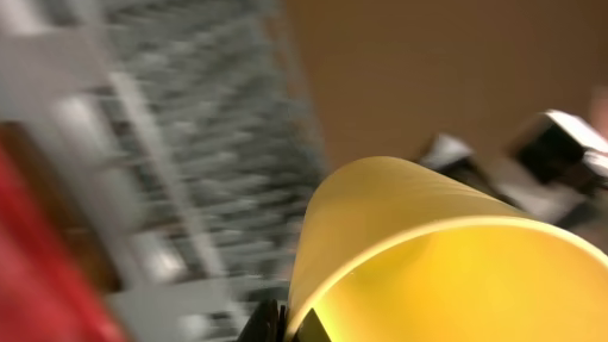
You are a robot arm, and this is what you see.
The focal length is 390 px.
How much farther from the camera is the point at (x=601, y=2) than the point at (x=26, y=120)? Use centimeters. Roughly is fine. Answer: 43
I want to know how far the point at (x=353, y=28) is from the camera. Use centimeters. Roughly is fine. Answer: 74
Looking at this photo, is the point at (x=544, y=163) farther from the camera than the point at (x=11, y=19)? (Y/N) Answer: Y
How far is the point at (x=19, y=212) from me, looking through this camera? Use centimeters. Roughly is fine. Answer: 25
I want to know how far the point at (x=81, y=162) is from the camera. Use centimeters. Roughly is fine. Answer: 28
